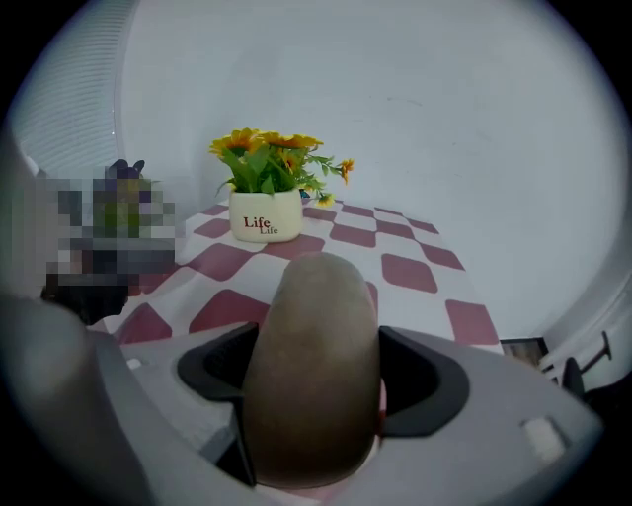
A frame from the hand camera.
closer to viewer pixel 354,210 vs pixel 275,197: pixel 275,197
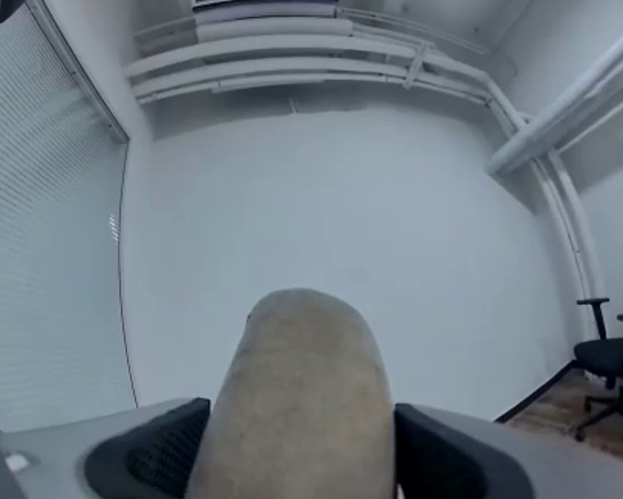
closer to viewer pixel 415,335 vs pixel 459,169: pixel 415,335
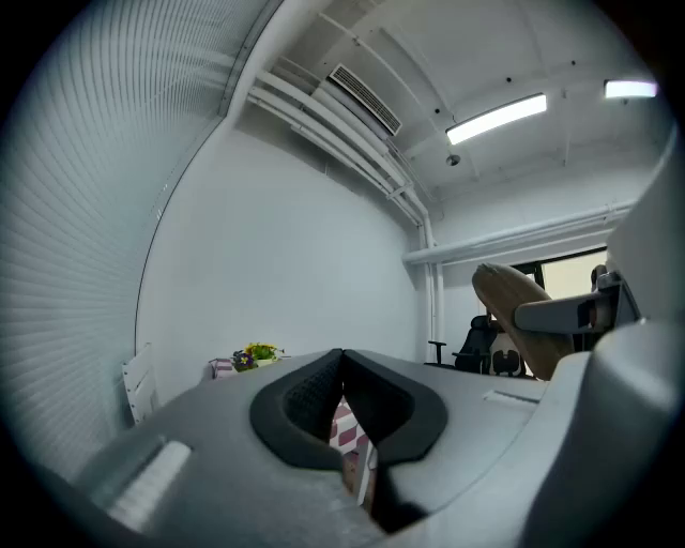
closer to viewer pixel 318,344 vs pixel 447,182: pixel 318,344
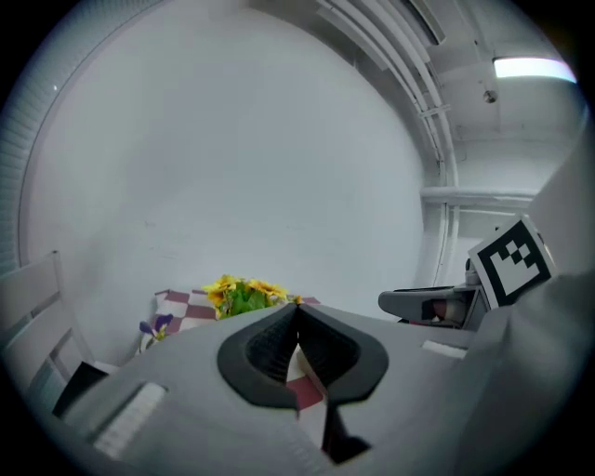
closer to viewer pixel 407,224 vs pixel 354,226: pixel 354,226
